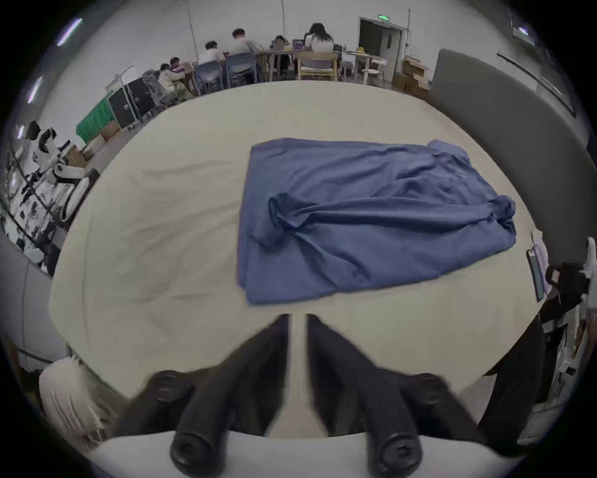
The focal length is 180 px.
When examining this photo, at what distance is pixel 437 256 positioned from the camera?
21.3 centimetres

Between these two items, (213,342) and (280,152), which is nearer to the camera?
(213,342)

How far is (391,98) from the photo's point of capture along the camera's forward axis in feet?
2.30

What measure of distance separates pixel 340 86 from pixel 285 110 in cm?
60.2

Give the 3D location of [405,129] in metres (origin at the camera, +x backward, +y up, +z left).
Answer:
(-0.455, 0.375, -0.364)

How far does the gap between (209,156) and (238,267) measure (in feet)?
1.02

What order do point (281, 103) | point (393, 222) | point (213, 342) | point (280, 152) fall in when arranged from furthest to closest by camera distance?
point (281, 103)
point (280, 152)
point (393, 222)
point (213, 342)

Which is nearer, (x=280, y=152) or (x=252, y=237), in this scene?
(x=252, y=237)

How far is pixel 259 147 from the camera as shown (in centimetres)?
37.0

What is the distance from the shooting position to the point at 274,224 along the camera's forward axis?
24.4 centimetres

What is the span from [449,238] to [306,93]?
0.83 meters

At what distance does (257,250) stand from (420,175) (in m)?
0.35

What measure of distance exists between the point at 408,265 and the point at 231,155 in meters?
0.41

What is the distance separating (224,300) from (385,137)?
540 mm

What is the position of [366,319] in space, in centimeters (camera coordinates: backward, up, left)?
(-18.9, -9.6, -8.2)

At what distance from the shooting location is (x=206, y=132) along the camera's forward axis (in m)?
0.46

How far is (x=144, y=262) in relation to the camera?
229mm

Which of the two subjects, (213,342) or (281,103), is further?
(281,103)

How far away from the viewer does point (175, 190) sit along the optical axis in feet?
1.03

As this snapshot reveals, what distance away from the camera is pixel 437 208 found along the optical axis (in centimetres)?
25.2

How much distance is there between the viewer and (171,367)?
0.15 meters

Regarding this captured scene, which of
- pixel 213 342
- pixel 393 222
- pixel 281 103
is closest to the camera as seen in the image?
pixel 213 342

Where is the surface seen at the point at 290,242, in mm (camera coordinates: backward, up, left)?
(-239, -4, 11)
